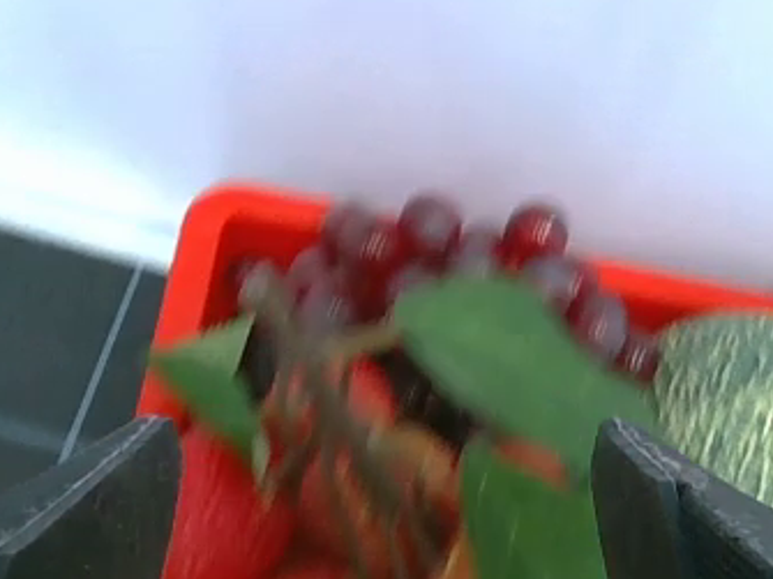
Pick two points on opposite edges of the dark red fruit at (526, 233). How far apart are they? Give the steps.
Physical size ~ 2.1 cm
Edge pixels: (501, 242), (563, 222)
Size in pixels = sqrt((563 - 501)**2 + (242 - 222)**2) = 65 px
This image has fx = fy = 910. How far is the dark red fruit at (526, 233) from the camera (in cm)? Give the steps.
Distance from the camera = focal length * physical size / size in pixels = 910 * 2.1 / 65 = 29.4 cm
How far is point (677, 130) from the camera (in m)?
0.294
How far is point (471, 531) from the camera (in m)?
0.179
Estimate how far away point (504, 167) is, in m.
0.323
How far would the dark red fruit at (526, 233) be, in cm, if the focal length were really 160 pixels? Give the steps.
Distance from the camera = focal length * physical size / size in pixels = 160 * 2.1 / 65 = 5.2 cm
